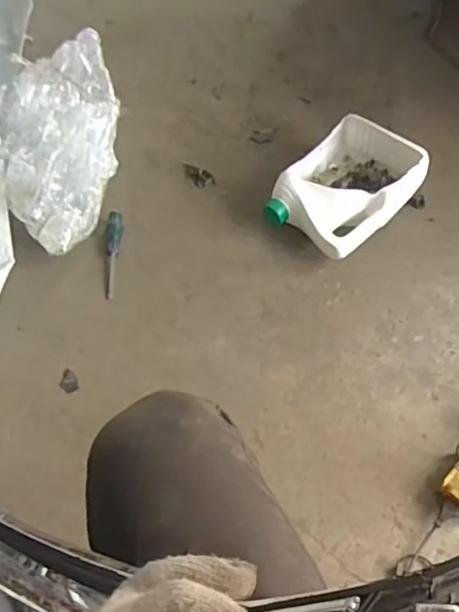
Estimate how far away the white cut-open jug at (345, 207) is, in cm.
110.3
